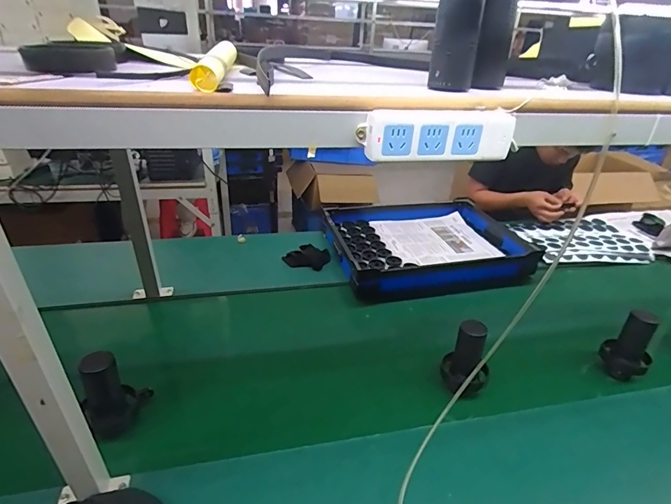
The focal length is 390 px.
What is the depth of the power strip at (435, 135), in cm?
45.0
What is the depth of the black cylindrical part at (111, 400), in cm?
70.6
